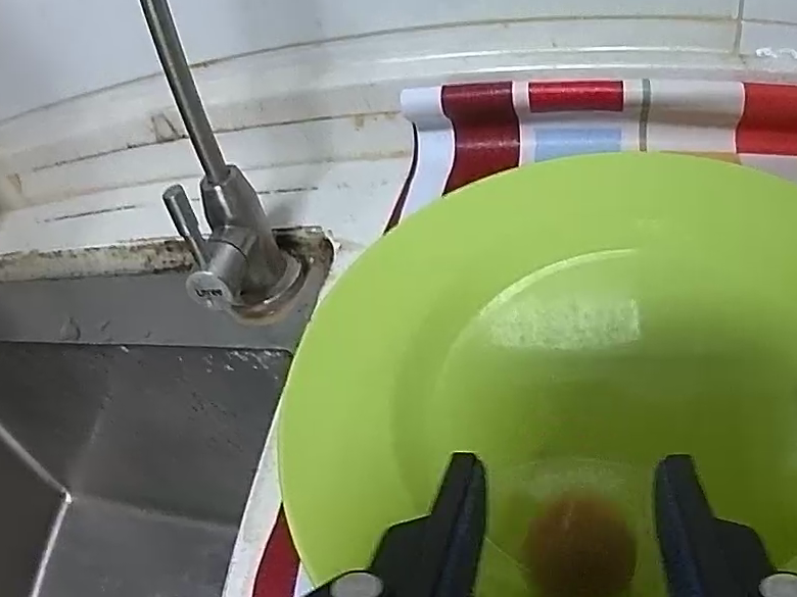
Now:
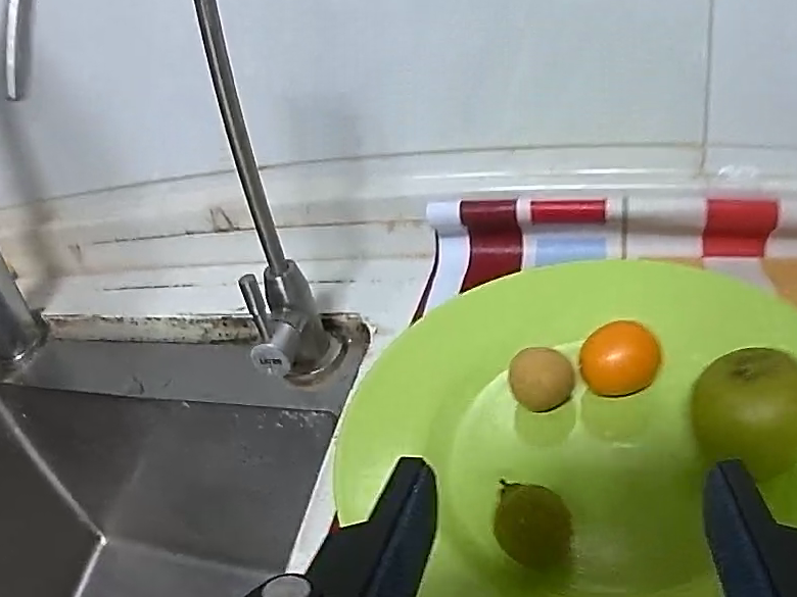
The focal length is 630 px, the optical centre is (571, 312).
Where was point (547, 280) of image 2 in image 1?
[549, 178]
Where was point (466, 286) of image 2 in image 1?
[450, 187]
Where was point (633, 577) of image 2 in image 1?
hidden
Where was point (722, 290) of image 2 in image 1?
[764, 191]
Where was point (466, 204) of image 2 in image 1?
[449, 89]
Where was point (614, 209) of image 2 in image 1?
[632, 93]
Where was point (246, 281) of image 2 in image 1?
[172, 196]
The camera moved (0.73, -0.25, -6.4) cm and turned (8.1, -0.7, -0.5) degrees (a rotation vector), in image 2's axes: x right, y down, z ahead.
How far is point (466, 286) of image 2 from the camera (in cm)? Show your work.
Same point in image 1: (450, 187)
Lens distortion: small
With the camera's turn undone = (450, 187) rotated by (-8.1, 0.7, 0.5) degrees = (461, 277)
Disparity in y = 277 - 286 = -9 px, too small to triangulate
Depth ~ 35.7 cm
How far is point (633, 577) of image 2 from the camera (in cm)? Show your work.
Same point in image 1: hidden, so can't triangulate
Depth ~ 20.7 cm
